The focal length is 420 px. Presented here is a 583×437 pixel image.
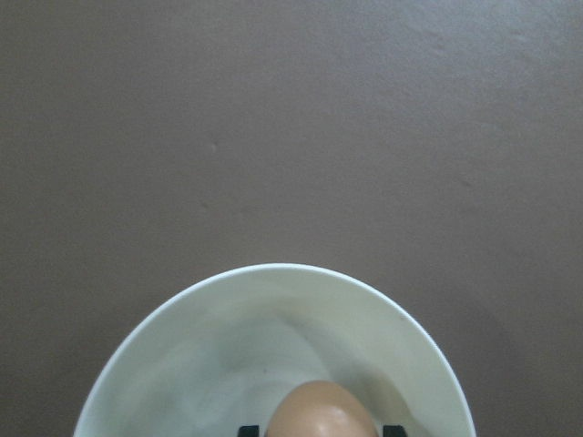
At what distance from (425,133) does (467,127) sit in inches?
0.94

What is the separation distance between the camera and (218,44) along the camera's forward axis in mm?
209

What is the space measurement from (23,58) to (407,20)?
0.192 m

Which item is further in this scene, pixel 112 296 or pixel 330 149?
pixel 330 149

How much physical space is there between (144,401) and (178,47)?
0.158 metres

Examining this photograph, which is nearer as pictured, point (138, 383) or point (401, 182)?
point (138, 383)

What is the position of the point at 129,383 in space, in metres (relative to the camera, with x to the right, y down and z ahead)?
(-0.053, 0.053, 0.138)

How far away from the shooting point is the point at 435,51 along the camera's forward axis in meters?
0.227

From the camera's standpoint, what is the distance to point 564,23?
0.244 metres

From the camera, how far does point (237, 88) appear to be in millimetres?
205

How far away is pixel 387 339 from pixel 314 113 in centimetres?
11.2

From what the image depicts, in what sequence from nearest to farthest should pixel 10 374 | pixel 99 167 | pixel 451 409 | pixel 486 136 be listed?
pixel 451 409, pixel 10 374, pixel 99 167, pixel 486 136

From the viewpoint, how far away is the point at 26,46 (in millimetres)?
195

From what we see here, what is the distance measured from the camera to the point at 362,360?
17.3 cm

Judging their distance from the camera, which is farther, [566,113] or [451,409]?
[566,113]

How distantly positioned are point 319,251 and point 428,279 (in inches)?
2.06

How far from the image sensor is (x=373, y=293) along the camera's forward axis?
0.142 meters

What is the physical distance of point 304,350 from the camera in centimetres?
17.6

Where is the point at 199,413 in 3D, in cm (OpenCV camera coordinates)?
(-3.6, 7.5, 16.5)

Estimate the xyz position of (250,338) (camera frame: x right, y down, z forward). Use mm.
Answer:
(-17, 48, 173)

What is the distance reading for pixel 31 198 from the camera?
0.587ft

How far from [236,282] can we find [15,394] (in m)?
0.100

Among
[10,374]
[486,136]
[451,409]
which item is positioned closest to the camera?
[451,409]
